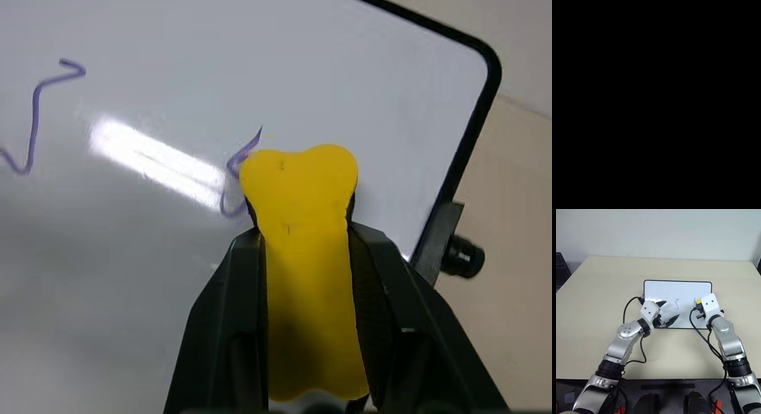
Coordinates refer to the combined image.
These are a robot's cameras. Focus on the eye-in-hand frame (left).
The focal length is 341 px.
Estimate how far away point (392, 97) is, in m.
0.127
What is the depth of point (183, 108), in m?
0.130
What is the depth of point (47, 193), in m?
0.125
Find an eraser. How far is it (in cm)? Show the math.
Pixel: (305, 259)
Edges: (298, 152), (310, 391)
Span in pixels = √((310 − 298)² + (391 − 152)²) = 239 px
Real span ≈ 6.9 cm
Depth = focal length × real span / span in pixels = 341 × 6.9 / 239 = 9.8 cm
